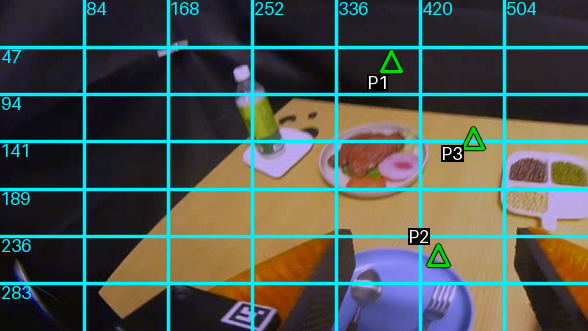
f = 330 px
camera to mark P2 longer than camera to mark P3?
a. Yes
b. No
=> b
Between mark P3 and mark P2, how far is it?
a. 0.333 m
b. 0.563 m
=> a
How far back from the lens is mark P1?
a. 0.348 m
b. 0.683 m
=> b
